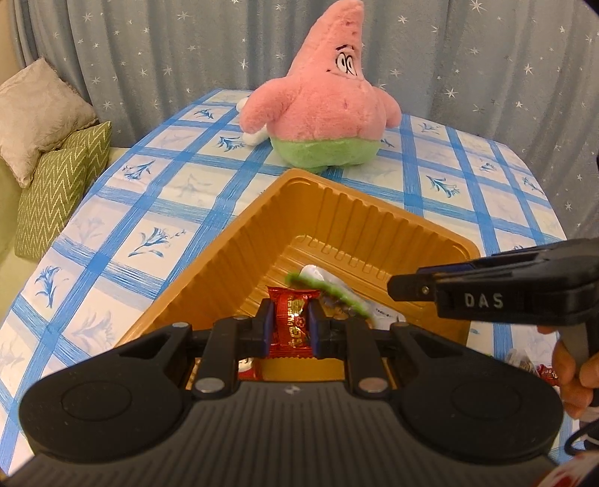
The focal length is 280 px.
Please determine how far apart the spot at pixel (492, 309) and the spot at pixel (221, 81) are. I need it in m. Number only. 0.780
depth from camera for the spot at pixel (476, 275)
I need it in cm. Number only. 10.2
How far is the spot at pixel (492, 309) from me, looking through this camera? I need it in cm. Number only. 8.9
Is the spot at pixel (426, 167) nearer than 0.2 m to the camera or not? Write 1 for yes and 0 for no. 0
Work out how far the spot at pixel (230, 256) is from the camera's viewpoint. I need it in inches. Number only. 9.1
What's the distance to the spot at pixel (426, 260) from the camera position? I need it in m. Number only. 0.254
